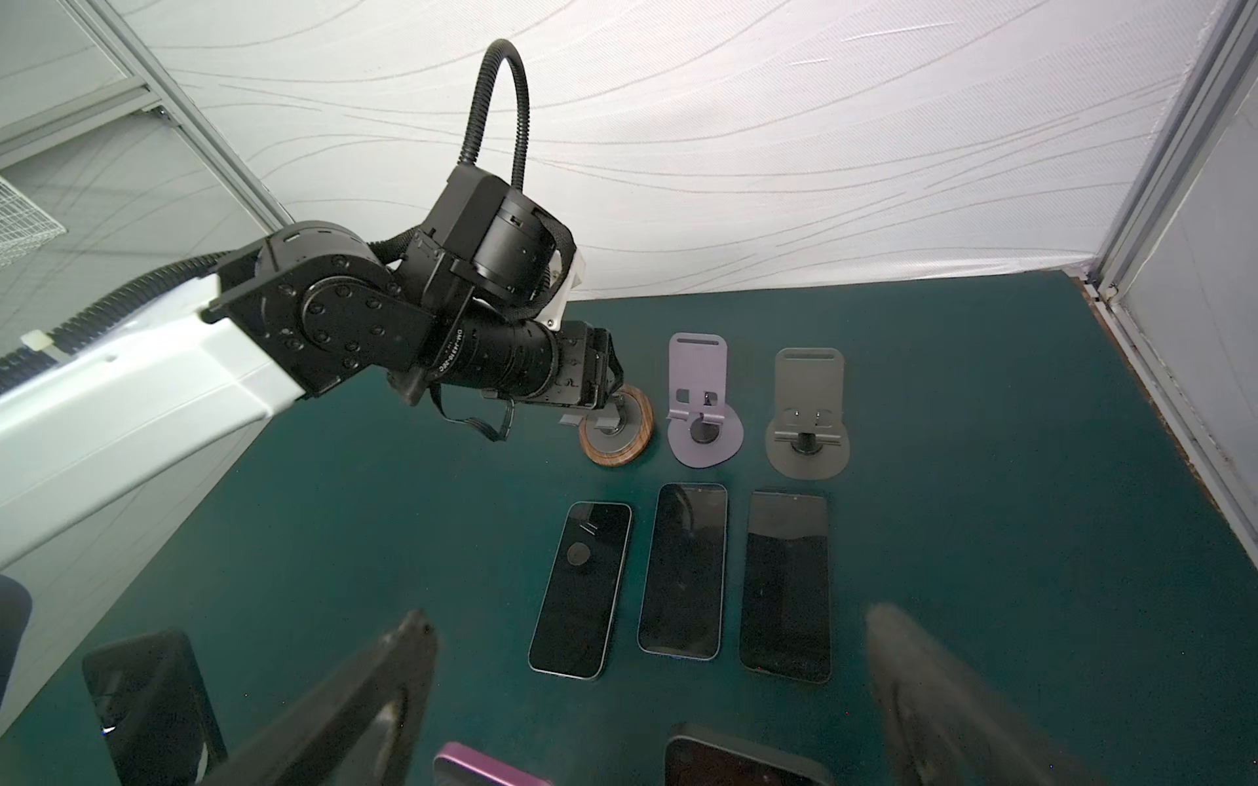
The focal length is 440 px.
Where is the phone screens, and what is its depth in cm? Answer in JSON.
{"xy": [683, 571], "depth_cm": 40.7}
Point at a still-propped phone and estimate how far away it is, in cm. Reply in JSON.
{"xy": [742, 761], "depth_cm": 17.2}
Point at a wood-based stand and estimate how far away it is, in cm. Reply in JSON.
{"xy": [617, 443], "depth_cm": 49.4}
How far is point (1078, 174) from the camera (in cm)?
47.6
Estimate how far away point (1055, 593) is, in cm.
33.7
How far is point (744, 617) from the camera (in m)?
0.372
